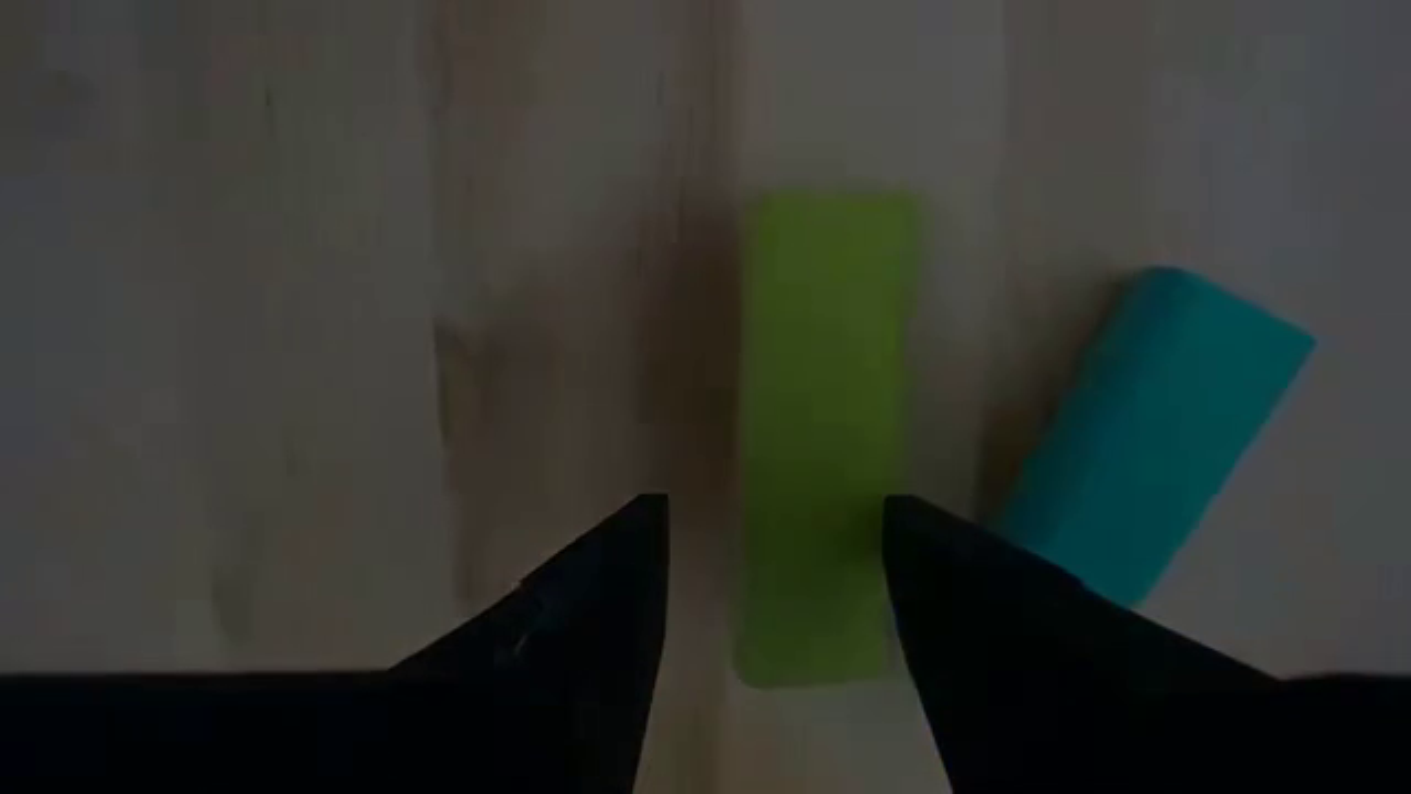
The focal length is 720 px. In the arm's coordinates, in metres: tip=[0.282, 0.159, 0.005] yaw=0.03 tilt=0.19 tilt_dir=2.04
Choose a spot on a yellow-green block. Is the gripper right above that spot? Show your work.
Yellow-green block: at (827, 431)
Spot straight below the gripper: (778, 524)
Error right in the image ≈ 0.007 m
Error up in the image ≈ 0.016 m
Image right, in the arm's axes = (cos(yaw), sin(yaw)) = (cos(0.03), sin(0.03)) = (1.000, 0.030)
Image up, in the arm's axes = (-sin(yaw), cos(yaw)) = (-0.030, 1.000)
Move = error right × image right + error up × image up = 0.007 × (1.000, 0.030) + 0.016 × (-0.030, 1.000) = (0.007, 0.016) m
New position = tip + move = (0.282, 0.159) + (0.007, 0.016) = (0.289, 0.175) m
Distance to move = √(0.007² + 0.016²) = 0.017 m
Lined up (within 0.02 m)? 0.017 < 0.02, so yes
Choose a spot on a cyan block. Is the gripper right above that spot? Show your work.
Cyan block: at (1147, 462)
Spot straight below the gripper: (778, 524)
Error right in the image ≈ 0.053 m
Error up in the image ≈ 0.011 m
Image right, in the arm's axes = (cos(yaw), sin(yaw)) = (cos(0.03), sin(0.03)) = (1.000, 0.030)
Image up, in the arm's axes = (-sin(yaw), cos(yaw)) = (-0.030, 1.000)
Move = error right × image right + error up × image up = 0.053 × (1.000, 0.030) + 0.011 × (-0.030, 1.000) = (0.053, 0.013) m
New position = tip + move = (0.282, 0.159) + (0.053, 0.013) = (0.335, 0.172) m
Distance to move = √(0.053² + 0.013²) = 0.055 m
Lined up (within 0.02 m)? 0.055 ≥ 0.02, so no
